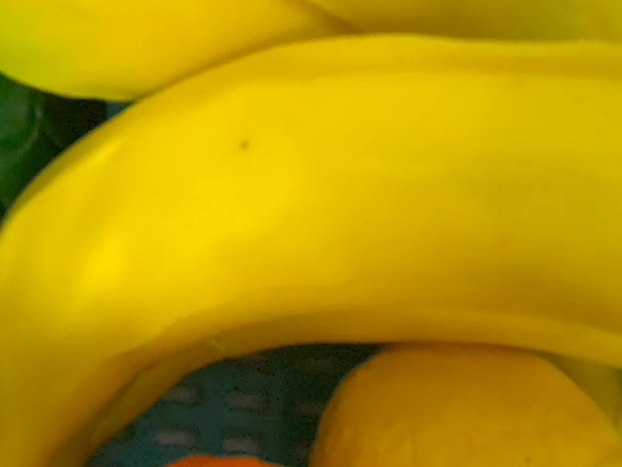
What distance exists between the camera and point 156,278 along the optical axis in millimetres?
84

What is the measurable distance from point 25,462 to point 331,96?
64 mm

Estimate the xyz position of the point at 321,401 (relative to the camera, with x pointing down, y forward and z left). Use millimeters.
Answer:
(35, 142, -1)

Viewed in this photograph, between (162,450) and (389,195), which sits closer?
(389,195)

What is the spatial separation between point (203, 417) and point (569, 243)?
86 mm

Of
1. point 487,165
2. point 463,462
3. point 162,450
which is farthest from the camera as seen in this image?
point 162,450

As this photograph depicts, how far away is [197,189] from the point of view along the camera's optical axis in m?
0.083

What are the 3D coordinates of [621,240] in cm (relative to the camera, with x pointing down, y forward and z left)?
(0.1, 7.9, -3.4)

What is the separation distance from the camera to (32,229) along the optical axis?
0.086 m

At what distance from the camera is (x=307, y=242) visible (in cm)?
8.3

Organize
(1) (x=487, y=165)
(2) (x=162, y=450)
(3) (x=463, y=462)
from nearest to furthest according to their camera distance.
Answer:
(1) (x=487, y=165) → (3) (x=463, y=462) → (2) (x=162, y=450)

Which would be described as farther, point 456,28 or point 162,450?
point 162,450

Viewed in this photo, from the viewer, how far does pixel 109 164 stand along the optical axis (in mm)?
86

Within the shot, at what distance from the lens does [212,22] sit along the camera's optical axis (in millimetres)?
87

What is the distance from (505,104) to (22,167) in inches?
2.71

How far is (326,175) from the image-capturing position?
0.268ft

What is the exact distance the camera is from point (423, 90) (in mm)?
82

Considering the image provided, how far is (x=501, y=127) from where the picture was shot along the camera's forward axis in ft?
0.259

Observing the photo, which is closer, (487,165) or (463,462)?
(487,165)

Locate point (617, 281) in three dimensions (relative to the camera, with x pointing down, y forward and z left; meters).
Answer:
(0.006, 0.081, -0.034)

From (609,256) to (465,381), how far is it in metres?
0.036

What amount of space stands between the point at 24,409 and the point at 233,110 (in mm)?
48
